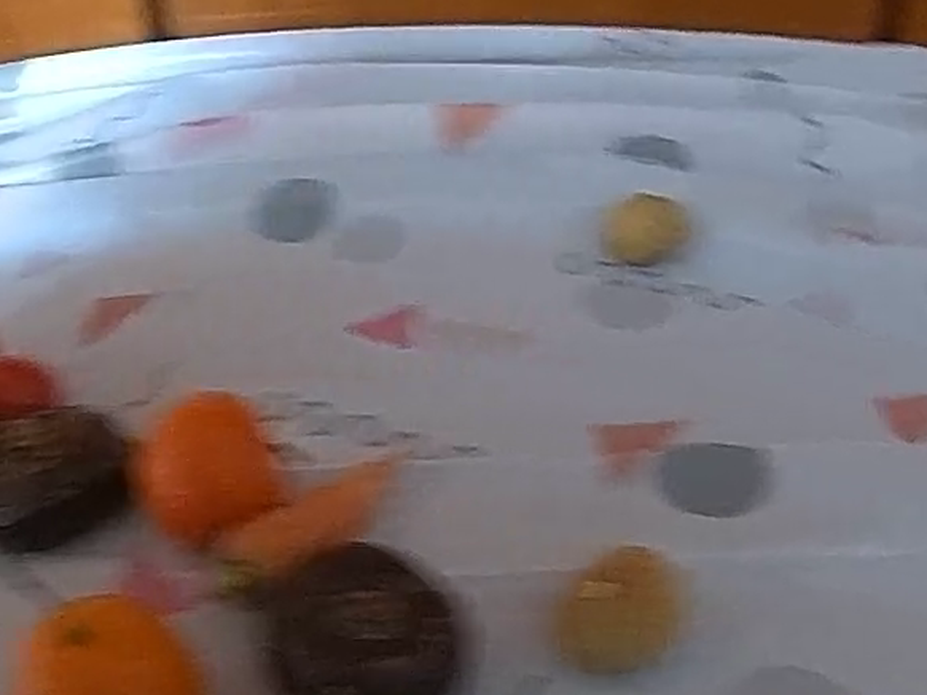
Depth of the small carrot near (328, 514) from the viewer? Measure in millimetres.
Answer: Approximately 209 mm.
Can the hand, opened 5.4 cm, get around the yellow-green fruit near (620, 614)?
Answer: Yes.
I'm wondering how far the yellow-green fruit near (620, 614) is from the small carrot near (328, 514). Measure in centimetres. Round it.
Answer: Approximately 7 cm.
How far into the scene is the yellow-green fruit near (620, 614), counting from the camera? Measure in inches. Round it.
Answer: Approximately 8 in.
